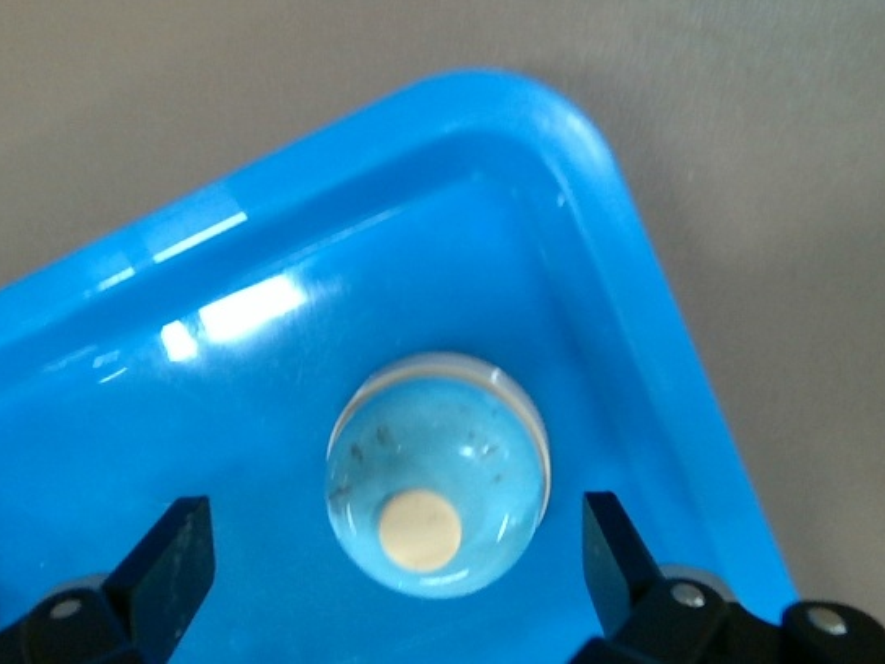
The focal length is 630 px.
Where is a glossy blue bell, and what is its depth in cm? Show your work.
Pixel: (436, 476)
Opposite edges: (438, 353), (438, 598)
Size in pixels = 598 - 353 = 245 px
True size ≈ 6.3 cm
Distance from the camera = focal length · true size / size in pixels = 630 · 6.3 / 245 = 16.2 cm
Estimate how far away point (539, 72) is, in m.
0.175
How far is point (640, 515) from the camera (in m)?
0.184
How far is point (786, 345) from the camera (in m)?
0.176
